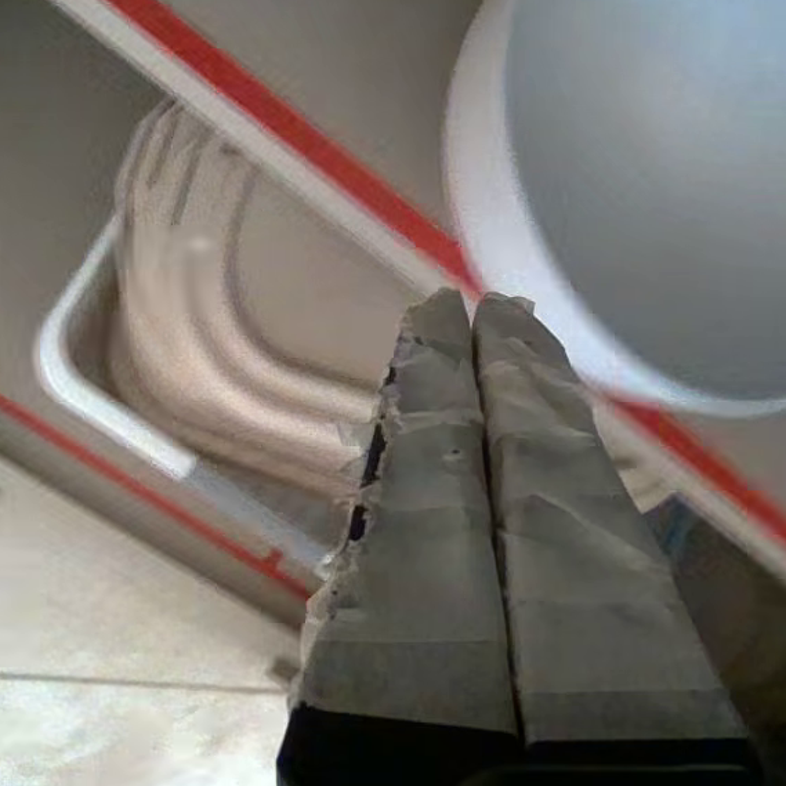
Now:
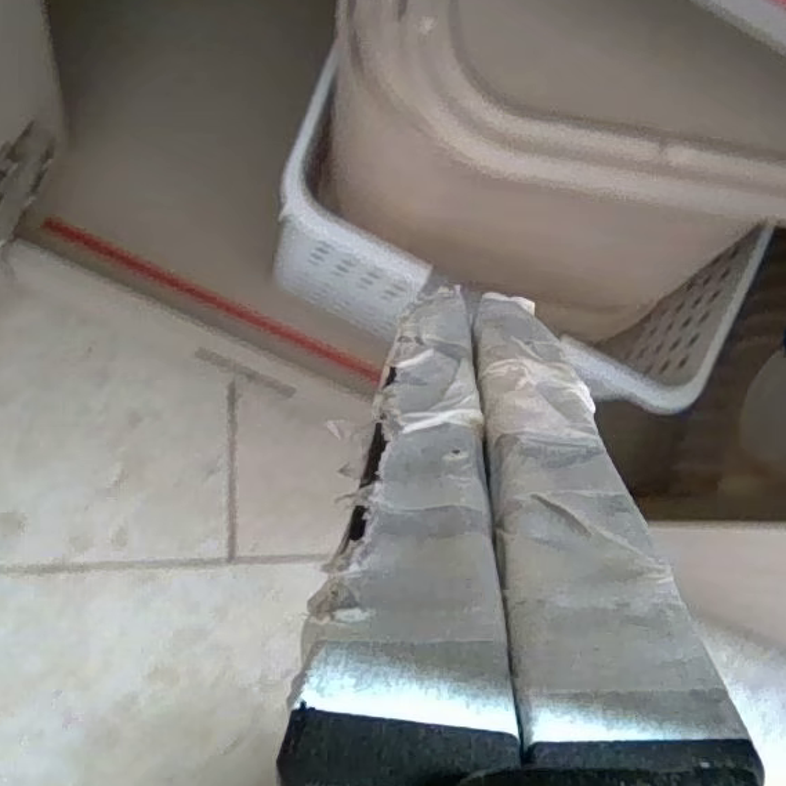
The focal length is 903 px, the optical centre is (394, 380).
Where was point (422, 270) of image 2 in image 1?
[186, 459]
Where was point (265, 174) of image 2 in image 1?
[69, 262]
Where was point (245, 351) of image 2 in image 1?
out of view
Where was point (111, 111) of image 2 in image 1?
out of view
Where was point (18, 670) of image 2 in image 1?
out of view
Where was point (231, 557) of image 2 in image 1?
out of view
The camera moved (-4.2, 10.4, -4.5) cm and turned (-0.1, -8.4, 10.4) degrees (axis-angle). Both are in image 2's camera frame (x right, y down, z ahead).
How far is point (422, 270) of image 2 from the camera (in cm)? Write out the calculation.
In image 1: (186, 459)
Lens distortion: small
Without the rotation = (186, 459) rotated by (0.1, 8.4, -10.4) degrees = (338, 479)
Shift in y = 479 - 270 = 209 px
Pixels from centre = 479 - 380 = 99 px
Depth = (focal length · move down - pixels from centre · move ahead) / shift = (903 · 10.4 - 99 · (-4.5)) / 209 = (9391.2 - (-445.5)) / 209 = 9836.7 / 209 = 47.1 cm
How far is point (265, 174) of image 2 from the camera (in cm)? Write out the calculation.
In image 1: (69, 262)
Lens distortion: small
Without the rotation = (69, 262) rotated by (0.1, 8.4, -10.4) degrees = (196, 312)
Shift in y = 312 - 174 = 138 px
Pixels from centre = 312 - 380 = -68 px
Depth = (focal length · move down - pixels from centre · move ahead) / shift = (903 · 10.4 - (-68) · (-4.5)) / 138 = (9391.2 - 306) / 138 = 9085.2 / 138 = 65.8 cm
